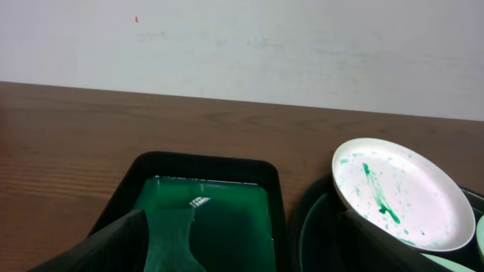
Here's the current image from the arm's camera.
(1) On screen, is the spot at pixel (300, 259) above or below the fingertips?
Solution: below
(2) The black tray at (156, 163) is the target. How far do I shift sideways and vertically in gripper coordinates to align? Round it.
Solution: left 12 centimetres, then down 11 centimetres
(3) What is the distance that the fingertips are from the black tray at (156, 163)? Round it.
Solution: 26 centimetres
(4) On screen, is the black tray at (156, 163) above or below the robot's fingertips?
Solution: above
